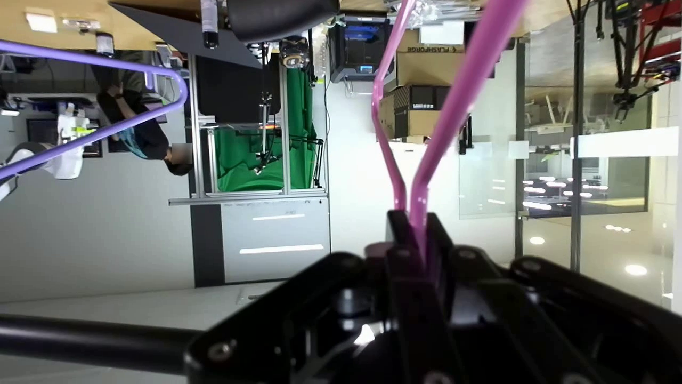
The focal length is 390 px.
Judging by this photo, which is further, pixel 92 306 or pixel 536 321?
pixel 92 306

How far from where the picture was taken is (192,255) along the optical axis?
4.206 m

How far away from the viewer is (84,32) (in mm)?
1676

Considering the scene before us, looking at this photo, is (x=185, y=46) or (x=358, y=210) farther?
(x=358, y=210)

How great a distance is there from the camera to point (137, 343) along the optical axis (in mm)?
196

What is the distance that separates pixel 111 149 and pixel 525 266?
4.480m

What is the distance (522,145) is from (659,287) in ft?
6.307

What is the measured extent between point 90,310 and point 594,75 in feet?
17.412

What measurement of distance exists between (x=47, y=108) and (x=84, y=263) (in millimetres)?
1574

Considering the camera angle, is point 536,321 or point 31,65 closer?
point 536,321

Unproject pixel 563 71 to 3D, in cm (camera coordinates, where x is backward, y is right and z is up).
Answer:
(-407.5, 229.4, 127.8)

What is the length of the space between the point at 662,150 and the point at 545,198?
57.17 inches

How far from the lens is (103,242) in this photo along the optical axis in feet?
13.269

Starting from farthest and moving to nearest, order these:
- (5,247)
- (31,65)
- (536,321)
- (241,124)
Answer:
(5,247), (31,65), (241,124), (536,321)

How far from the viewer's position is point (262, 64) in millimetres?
1945

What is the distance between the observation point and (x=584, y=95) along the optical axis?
12.514ft

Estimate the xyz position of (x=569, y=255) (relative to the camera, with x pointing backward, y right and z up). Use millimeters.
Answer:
(-4170, 2416, -647)

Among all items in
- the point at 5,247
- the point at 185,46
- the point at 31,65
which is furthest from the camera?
the point at 5,247

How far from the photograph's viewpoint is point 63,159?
1.481 meters

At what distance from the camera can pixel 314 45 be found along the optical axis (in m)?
1.782

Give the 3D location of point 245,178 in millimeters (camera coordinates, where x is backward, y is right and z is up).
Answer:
(-3975, -987, 163)

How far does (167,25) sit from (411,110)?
2.662 m

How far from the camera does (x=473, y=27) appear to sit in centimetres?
383.4
